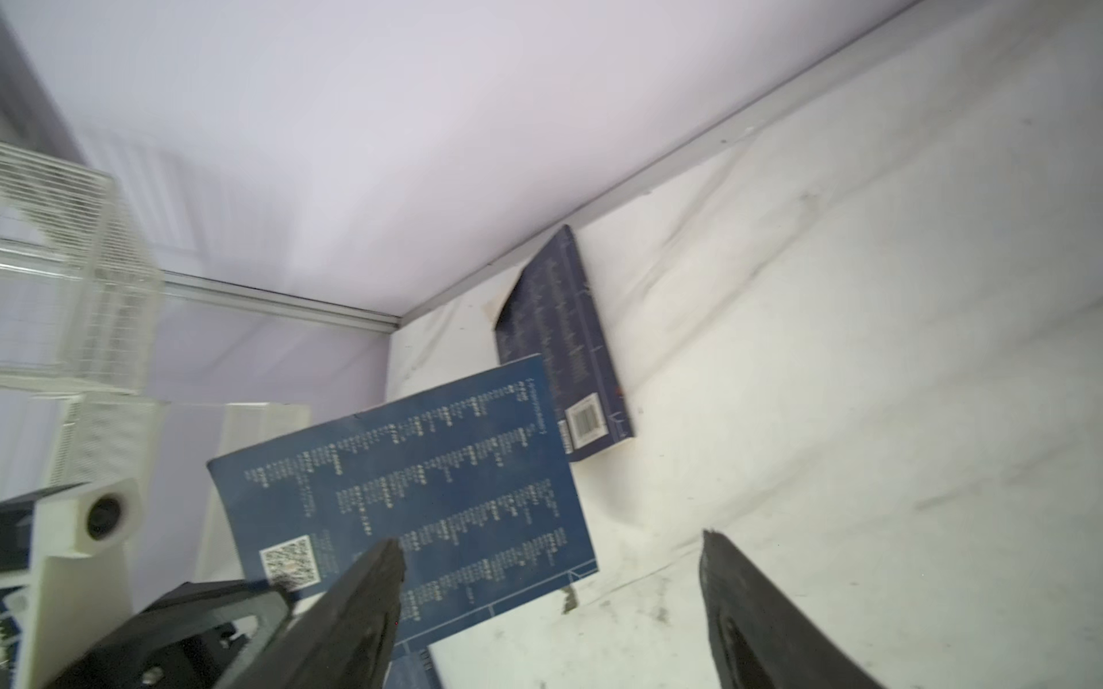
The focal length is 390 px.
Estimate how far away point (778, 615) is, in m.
0.066
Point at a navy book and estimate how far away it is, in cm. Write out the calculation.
Location: (442, 469)
Edges: (246, 577), (570, 473)
Apparent size = √((570 - 246)² + (577 - 473)²) = 340 px
True size ≈ 18.0 cm
Depth = focal length × true size / apparent size = 390 × 18.0 / 340 = 20.6 cm
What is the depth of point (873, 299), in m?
0.173
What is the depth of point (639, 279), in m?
0.282
